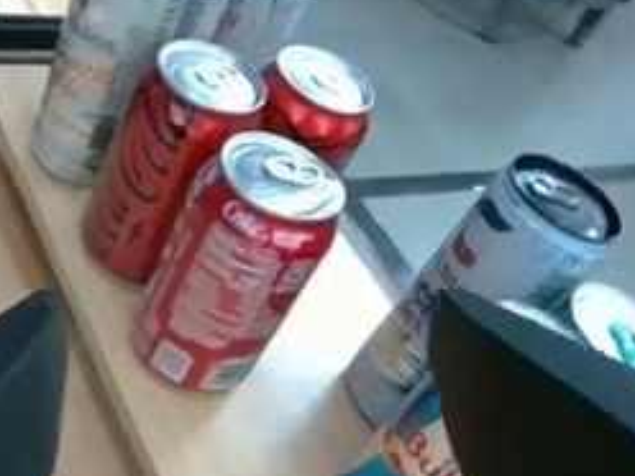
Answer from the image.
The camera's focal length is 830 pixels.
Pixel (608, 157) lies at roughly 2.989 metres from the camera.
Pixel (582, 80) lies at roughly 3.400 metres from the camera.
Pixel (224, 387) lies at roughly 0.412 metres from the camera.
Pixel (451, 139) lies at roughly 2.620 metres from the camera.
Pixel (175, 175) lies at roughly 0.384 metres from the camera.
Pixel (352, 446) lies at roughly 0.437 metres from the camera.
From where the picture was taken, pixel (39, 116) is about 0.462 metres away.
